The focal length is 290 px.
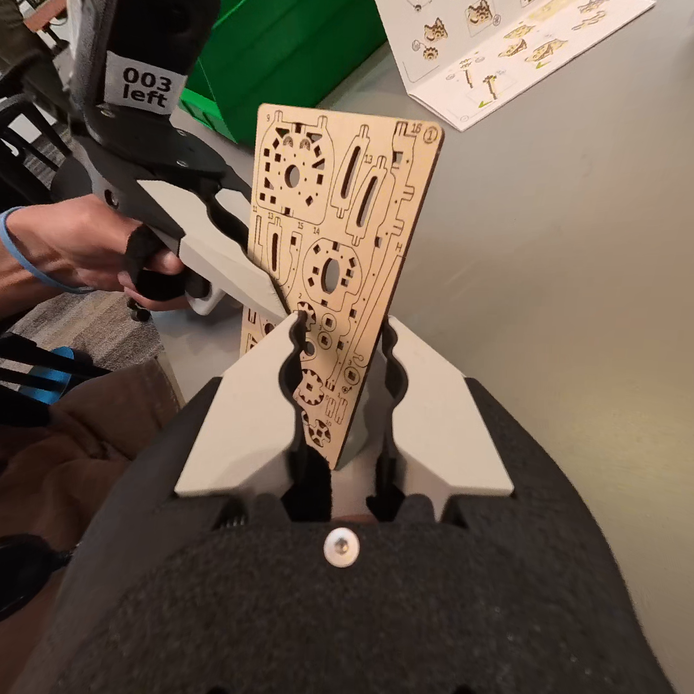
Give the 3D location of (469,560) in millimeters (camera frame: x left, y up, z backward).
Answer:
(-20, -35, -48)

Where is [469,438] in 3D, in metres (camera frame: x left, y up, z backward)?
(-0.031, -0.023, -0.073)

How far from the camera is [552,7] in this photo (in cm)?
26.0

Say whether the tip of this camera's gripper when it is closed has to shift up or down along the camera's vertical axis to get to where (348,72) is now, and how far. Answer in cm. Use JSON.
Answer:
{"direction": "up", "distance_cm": 30.4}

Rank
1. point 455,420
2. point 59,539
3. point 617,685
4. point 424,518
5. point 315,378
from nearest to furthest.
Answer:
1. point 617,685
2. point 424,518
3. point 455,420
4. point 315,378
5. point 59,539

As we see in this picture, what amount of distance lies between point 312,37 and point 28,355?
649mm

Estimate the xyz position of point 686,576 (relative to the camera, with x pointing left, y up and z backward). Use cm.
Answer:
(-12.7, -8.6, -10.9)

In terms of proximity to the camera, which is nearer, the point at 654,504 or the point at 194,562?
the point at 194,562

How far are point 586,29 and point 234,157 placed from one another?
13.94 inches

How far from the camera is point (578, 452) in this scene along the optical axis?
0.134 m

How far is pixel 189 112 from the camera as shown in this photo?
1.209 feet

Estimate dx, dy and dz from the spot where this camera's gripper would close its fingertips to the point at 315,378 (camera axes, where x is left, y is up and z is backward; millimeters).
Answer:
(16, -32, -3)

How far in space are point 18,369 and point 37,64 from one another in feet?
4.643

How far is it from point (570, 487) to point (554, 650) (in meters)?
0.033

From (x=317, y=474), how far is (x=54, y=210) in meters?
0.237

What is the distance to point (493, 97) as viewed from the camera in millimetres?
242

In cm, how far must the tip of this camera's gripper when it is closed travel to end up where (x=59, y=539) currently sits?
24.3

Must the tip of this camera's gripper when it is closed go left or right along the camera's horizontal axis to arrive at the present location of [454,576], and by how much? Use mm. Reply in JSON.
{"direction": "right", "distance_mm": 18}

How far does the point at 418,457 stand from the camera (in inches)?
2.70

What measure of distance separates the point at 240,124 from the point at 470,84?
0.223 m

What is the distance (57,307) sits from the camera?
173.2 centimetres

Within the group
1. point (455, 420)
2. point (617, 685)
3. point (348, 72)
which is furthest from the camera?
point (348, 72)

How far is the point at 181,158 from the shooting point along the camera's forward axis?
6.73 inches

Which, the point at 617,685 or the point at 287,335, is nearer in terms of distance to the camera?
the point at 617,685

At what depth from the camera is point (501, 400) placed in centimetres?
15.4

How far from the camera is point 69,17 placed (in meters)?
0.149

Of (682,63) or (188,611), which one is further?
(682,63)
